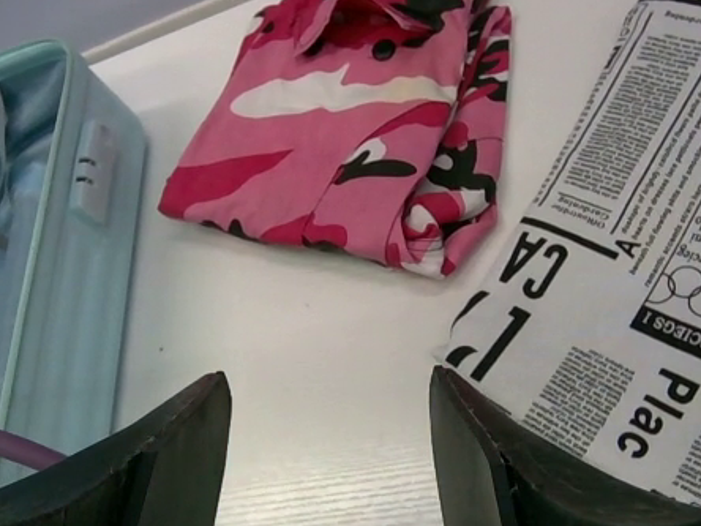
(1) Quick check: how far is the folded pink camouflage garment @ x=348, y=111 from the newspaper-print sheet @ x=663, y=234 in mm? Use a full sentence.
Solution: Taking depth into account, the folded pink camouflage garment @ x=348, y=111 and the newspaper-print sheet @ x=663, y=234 are 247 mm apart.
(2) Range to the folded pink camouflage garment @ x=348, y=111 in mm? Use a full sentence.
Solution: The camera sees the folded pink camouflage garment @ x=348, y=111 at a depth of 495 mm.
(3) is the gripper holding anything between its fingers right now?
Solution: no, it's empty
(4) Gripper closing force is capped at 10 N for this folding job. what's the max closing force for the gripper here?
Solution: The closing force is capped at 10 N.
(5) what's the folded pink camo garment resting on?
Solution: a white surface
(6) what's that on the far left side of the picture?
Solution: It's a light blue open container with bluish fabric inside.
